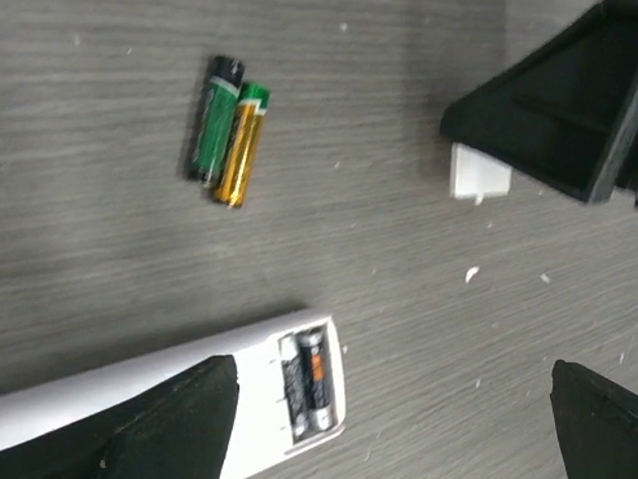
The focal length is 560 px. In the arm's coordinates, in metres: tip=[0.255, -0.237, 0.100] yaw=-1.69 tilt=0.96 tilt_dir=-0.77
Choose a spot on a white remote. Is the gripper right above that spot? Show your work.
White remote: at (267, 399)
Spot straight below the gripper: (259, 328)
Gap right in the picture ≈ 0.000 m
Gap up in the picture ≈ -0.027 m
Picture right, in the arm's axes = (cos(yaw), sin(yaw)) = (cos(-1.69), sin(-1.69)) = (-0.119, -0.993)
Picture up, in the arm's axes = (-sin(yaw), cos(yaw)) = (0.993, -0.119)
Move = gap right × picture right + gap up × picture up = 0.000 × (-0.119, -0.993) + (-0.027) × (0.993, -0.119) = (-0.027, 0.003) m
New position = tip + move = (0.255, -0.237) + (-0.027, 0.003) = (0.228, -0.234) m
Length of the move = √((-0.027)² + 0.003²) = 0.027 m
Lined up (within 0.02 m)? 0.027 ≥ 0.02, so no
